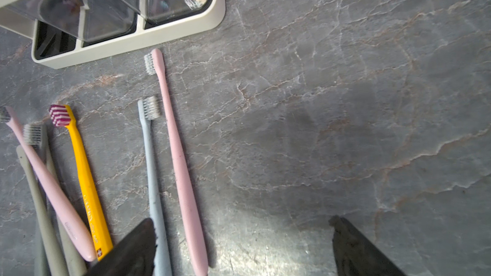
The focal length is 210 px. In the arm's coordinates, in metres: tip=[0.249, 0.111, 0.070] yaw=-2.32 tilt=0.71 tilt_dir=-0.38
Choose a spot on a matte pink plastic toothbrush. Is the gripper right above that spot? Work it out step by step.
Matte pink plastic toothbrush: at (154, 59)
Where the gripper would land: (268, 204)
Error right in the picture ~ -0.102 m
Error up in the picture ~ 0.114 m
Picture right, in the arm's axes = (cos(yaw), sin(yaw)) = (cos(-2.32), sin(-2.32)) = (-0.681, -0.732)
Picture up, in the arm's axes = (-sin(yaw), cos(yaw)) = (0.732, -0.681)
Move = error right * picture right + error up * picture up = -0.102 * (-0.681, -0.732) + 0.114 * (0.732, -0.681) = (0.153, -0.003) m
Target = tip + move = (0.249, 0.111) + (0.153, -0.003) = (0.402, 0.108) m
Distance to move = sqrt(0.153**2 + (-0.003)**2) = 0.153 m
Lined up (within 0.02 m)? 0.153 >= 0.02, so no
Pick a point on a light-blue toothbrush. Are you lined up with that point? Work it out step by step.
Light-blue toothbrush: at (148, 107)
Where the gripper would land: (268, 204)
Error right in the picture ~ -0.106 m
Error up in the picture ~ 0.072 m
Picture right, in the arm's axes = (cos(yaw), sin(yaw)) = (cos(-2.32), sin(-2.32)) = (-0.681, -0.732)
Picture up, in the arm's axes = (-sin(yaw), cos(yaw)) = (0.732, -0.681)
Move = error right * picture right + error up * picture up = -0.106 * (-0.681, -0.732) + 0.072 * (0.732, -0.681) = (0.125, 0.029) m
Target = tip + move = (0.249, 0.111) + (0.125, 0.029) = (0.374, 0.140) m
Distance to move = sqrt(0.125**2 + 0.029**2) = 0.128 m
Lined up (within 0.02 m)? 0.128 >= 0.02, so no
